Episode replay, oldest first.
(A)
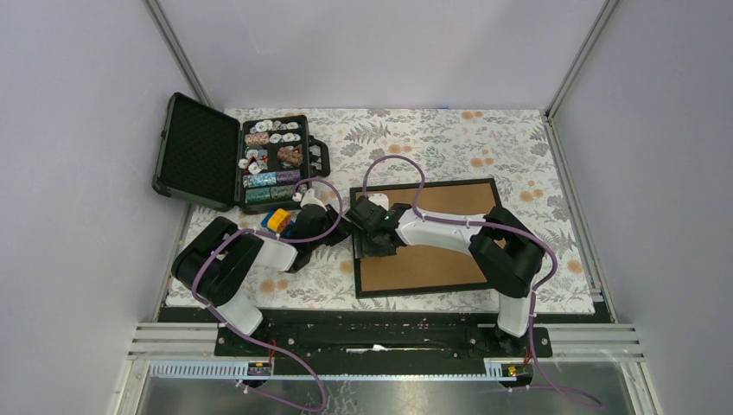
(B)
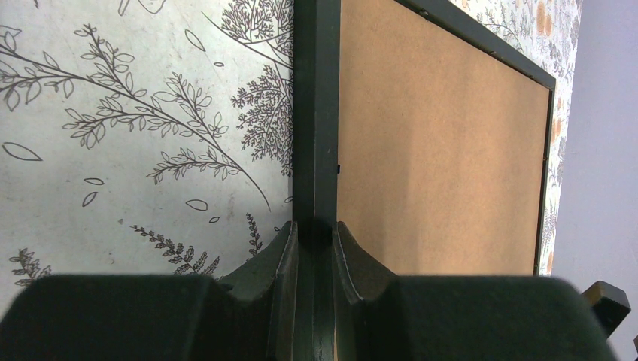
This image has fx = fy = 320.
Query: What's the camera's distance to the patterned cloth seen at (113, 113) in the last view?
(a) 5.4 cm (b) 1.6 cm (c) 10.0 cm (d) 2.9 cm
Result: c
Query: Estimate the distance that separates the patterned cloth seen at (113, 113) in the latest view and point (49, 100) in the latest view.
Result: 1.5 cm
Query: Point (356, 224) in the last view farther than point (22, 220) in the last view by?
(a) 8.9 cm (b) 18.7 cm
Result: a
